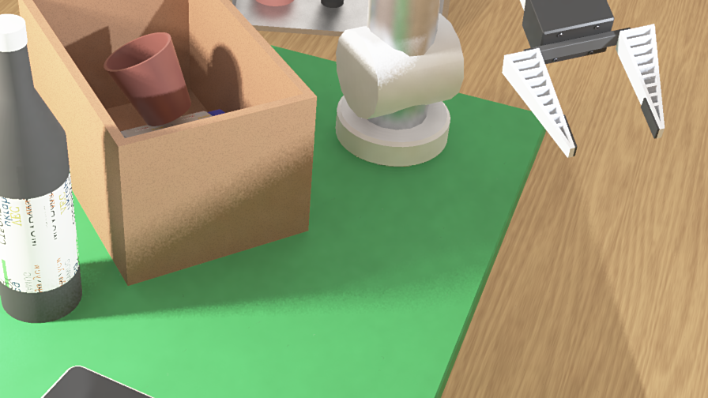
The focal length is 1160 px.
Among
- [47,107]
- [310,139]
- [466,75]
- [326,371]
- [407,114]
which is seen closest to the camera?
[47,107]

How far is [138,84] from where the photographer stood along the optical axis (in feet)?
3.909

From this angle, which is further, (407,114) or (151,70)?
(407,114)

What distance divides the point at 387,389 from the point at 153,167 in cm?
29.6

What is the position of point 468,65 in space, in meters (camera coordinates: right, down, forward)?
(0.279, -0.325, 2.831)

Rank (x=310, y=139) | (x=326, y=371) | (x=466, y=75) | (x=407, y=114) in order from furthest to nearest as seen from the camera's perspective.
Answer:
(x=466, y=75) > (x=407, y=114) > (x=310, y=139) > (x=326, y=371)

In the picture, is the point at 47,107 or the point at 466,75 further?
the point at 466,75

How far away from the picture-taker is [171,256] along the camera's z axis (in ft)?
3.746

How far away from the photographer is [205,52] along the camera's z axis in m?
1.323

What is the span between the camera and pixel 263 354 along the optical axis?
3.538 ft

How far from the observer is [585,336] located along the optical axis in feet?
6.997

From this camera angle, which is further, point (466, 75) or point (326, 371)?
point (466, 75)

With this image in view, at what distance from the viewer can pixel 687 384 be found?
2.057 meters

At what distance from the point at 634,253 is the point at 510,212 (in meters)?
1.128

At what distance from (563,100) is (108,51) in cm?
162.5

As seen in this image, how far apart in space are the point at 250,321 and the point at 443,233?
9.58 inches

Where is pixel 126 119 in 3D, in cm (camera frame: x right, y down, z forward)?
(-26.5, -9.2, 134.6)

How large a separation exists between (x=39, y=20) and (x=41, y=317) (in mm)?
311

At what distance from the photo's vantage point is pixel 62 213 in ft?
3.374

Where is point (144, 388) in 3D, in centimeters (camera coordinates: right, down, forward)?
(-18.7, 17.0, 103.5)

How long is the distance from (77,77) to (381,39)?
332 mm

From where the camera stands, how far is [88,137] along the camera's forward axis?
1118 mm

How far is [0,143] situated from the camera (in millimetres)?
967
